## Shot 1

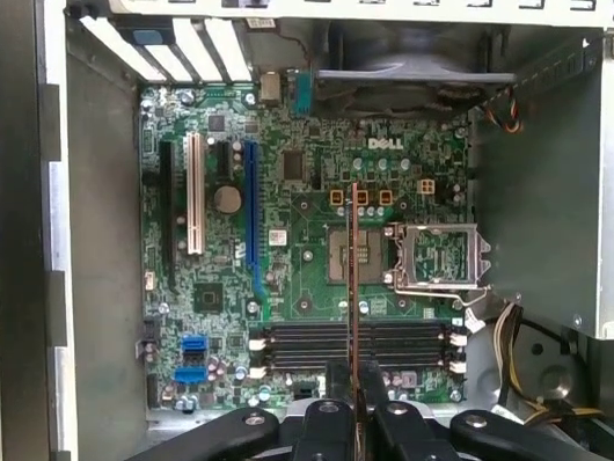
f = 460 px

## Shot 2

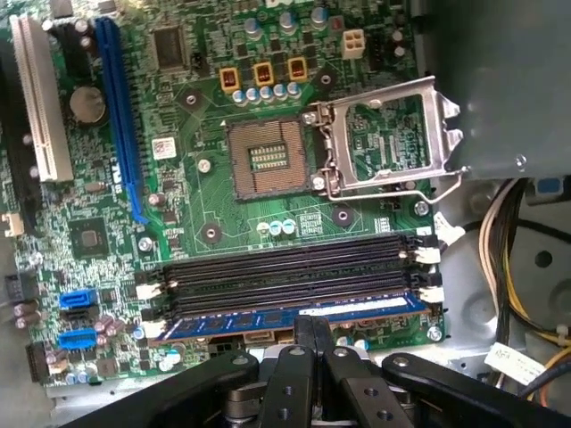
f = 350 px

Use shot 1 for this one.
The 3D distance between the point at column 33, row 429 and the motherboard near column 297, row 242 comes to 202 mm.
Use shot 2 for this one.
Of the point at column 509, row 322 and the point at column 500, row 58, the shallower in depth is the point at column 500, row 58.
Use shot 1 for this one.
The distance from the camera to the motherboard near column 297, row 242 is 346 mm.
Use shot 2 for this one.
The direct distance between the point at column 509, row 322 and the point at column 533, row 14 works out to 165 mm.
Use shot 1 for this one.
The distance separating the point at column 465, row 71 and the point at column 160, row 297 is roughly 259 mm.
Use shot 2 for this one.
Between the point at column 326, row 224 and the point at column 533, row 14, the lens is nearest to the point at column 533, row 14.
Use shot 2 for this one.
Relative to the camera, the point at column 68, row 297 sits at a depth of 202 mm.
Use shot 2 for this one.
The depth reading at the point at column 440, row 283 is 179 mm.
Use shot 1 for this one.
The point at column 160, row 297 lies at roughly 345 mm from the camera.
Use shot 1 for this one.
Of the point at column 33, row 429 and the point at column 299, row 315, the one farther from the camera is the point at column 299, row 315.
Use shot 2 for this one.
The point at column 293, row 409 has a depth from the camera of 80 mm.
